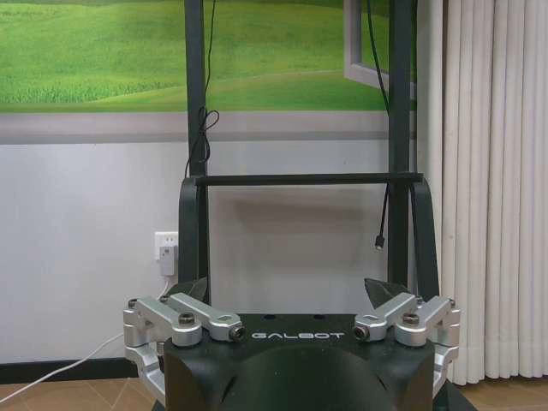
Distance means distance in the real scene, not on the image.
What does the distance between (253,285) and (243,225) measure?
18.1 centimetres

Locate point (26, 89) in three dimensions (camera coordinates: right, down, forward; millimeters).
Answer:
(-662, -322, 900)

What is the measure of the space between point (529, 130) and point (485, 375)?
68.1 cm

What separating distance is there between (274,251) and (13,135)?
2.592ft

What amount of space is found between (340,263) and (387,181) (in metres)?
0.387

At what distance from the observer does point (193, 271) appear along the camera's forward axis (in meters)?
0.703

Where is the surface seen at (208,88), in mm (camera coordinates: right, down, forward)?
(-173, -335, 937)

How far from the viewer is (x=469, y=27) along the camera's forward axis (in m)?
0.834

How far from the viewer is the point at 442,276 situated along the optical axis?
0.870 m

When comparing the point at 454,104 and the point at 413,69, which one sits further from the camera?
the point at 413,69

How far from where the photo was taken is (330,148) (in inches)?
38.47

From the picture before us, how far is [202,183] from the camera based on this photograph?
2.247 feet

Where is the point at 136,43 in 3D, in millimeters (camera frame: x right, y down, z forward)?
(-366, -452, 912)

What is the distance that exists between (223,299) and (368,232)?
0.475m

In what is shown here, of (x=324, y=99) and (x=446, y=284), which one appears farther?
(x=324, y=99)

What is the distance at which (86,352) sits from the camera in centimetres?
96.9

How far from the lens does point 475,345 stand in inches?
34.97

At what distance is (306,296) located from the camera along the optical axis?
1.007 metres

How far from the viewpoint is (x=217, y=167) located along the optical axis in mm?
961

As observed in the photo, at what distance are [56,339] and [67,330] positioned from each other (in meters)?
0.040

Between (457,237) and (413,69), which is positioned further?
(413,69)
